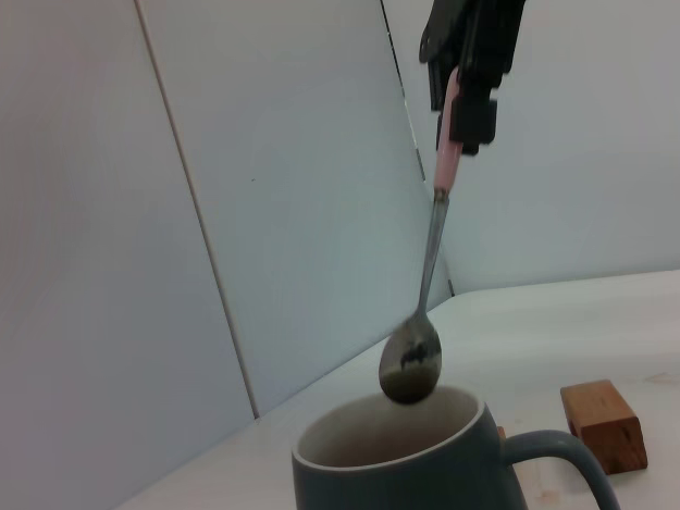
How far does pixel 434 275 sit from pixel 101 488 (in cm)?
47.6

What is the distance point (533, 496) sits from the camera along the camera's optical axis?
339 millimetres

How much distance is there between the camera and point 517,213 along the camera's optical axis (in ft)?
2.536

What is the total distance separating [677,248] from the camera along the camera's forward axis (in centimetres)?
68.2

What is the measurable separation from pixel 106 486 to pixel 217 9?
1.348 feet

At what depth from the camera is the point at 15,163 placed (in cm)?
44.6

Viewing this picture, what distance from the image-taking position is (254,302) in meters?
0.589

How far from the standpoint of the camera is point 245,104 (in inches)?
24.13

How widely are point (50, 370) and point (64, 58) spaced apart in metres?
0.223

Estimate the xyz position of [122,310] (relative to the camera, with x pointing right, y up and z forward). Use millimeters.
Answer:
(-161, -41, 490)

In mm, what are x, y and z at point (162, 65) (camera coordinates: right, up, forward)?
(-146, 156, 547)

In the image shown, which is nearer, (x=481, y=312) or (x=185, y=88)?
(x=185, y=88)

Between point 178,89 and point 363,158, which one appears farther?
point 363,158

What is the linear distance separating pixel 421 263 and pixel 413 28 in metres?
0.280

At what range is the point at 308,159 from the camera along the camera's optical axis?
2.198ft

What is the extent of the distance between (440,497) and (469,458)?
16 millimetres

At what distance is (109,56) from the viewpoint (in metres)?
0.511

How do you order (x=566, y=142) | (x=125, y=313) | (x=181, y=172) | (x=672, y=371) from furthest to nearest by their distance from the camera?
(x=566, y=142)
(x=181, y=172)
(x=125, y=313)
(x=672, y=371)

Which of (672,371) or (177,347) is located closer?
(672,371)

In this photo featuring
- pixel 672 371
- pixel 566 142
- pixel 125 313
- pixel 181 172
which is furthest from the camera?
pixel 566 142

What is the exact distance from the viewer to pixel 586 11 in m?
0.675

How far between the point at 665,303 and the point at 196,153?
1.393 feet

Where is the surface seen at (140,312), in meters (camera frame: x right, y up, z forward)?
(-0.151, -0.044, 0.502)
